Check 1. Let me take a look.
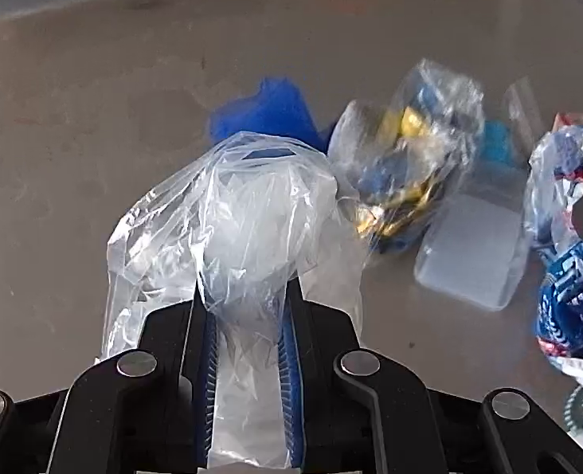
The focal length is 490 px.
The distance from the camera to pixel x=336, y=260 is 11.6 cm.
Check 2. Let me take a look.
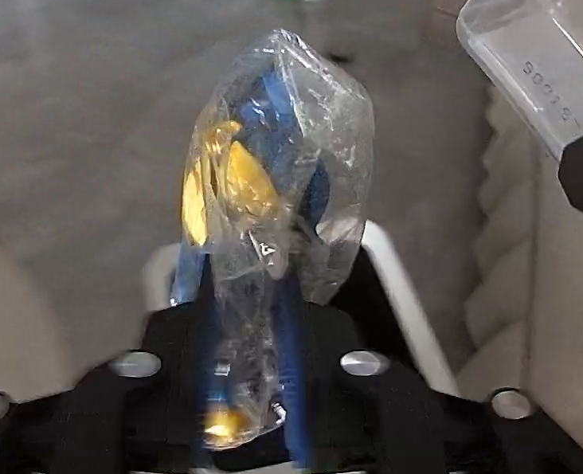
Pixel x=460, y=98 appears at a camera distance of 101.6 cm.
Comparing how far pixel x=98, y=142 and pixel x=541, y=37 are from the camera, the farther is pixel x=98, y=142.
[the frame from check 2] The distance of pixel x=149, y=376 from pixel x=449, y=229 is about 76.7 cm.
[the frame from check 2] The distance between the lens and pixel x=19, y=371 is 18.9 cm.
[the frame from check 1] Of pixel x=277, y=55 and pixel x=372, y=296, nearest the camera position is pixel x=372, y=296.
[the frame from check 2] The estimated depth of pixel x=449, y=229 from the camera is 78.9 cm.
